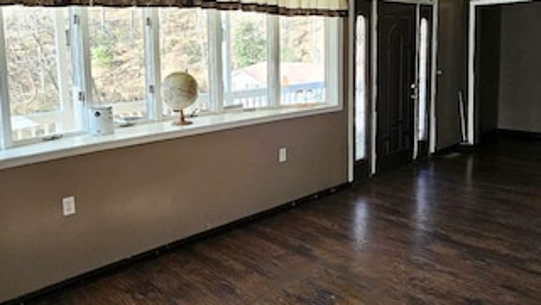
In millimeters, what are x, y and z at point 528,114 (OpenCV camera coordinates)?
(3959, -620, 7174)

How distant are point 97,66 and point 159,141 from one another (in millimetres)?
670

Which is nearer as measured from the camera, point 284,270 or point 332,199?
point 284,270

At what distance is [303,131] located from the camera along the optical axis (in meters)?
4.36

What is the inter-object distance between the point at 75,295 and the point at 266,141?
6.17ft

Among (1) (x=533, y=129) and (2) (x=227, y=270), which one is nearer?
(2) (x=227, y=270)

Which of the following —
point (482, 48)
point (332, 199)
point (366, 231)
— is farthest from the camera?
point (482, 48)

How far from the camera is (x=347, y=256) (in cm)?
342

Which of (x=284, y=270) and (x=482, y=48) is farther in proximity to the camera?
(x=482, y=48)

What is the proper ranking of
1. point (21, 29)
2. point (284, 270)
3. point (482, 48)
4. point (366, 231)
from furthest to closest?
point (482, 48), point (366, 231), point (284, 270), point (21, 29)

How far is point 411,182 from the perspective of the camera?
5.12m

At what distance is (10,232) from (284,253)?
181 cm

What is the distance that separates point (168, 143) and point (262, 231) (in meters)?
1.12

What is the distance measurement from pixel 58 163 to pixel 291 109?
7.09 feet

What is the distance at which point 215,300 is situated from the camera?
9.40 ft

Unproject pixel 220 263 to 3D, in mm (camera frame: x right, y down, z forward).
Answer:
(-358, 757, 3330)

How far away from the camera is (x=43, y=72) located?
281 cm

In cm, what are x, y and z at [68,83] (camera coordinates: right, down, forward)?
(-134, -46, 296)

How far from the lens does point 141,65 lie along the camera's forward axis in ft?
10.9

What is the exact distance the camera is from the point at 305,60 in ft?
14.7

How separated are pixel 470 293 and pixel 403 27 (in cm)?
334

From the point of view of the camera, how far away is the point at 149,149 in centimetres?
321

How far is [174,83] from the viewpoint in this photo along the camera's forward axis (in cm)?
333
